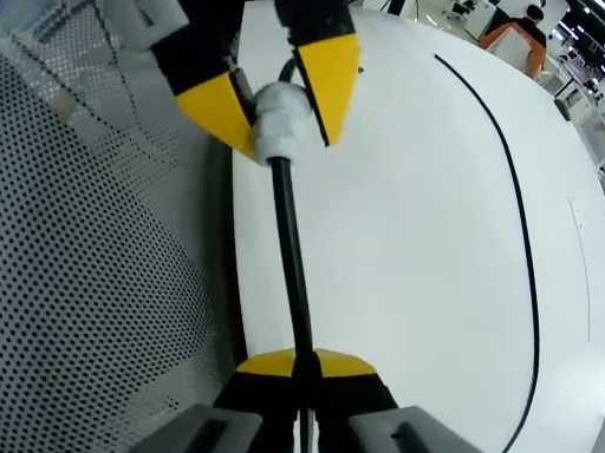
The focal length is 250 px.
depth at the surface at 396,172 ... 0.207 m
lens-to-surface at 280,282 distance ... 0.165 m
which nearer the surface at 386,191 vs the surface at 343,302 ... The surface at 343,302
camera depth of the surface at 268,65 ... 0.238 m
